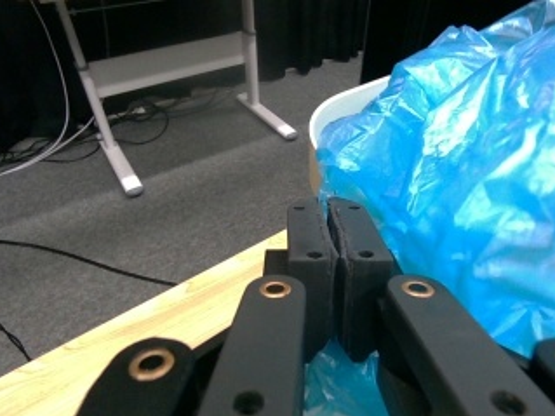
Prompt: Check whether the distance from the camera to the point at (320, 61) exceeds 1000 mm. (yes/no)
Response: yes

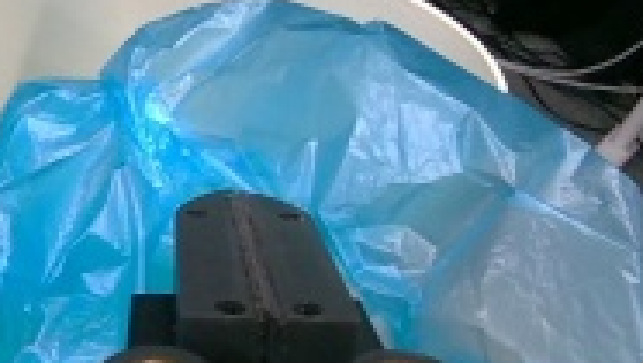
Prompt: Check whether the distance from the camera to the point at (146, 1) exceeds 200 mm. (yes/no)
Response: yes

